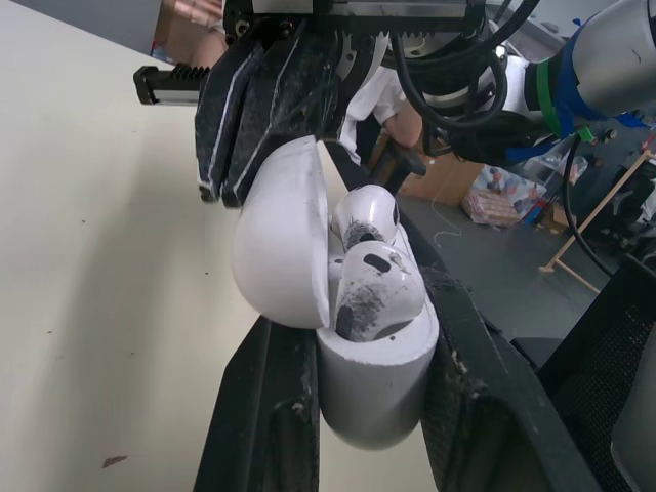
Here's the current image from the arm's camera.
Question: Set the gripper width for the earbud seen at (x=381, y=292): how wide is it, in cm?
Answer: 1.4 cm.

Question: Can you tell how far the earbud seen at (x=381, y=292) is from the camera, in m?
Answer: 0.063 m.

